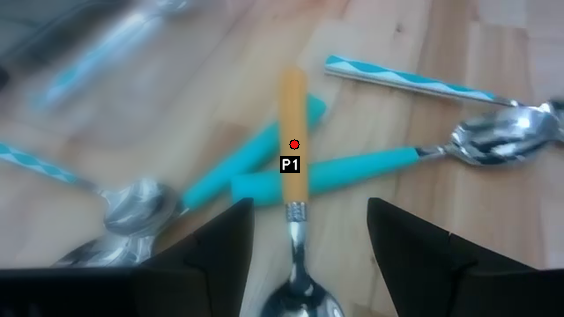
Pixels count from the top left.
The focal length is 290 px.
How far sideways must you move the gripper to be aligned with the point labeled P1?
Centering the tool tip on the point labeled P1 calls for a sideways translation of 0.2 inches left.
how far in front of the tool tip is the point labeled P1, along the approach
Depth-wise, along the approach, the point labeled P1 lies in front of the fingers by 2.3 inches.
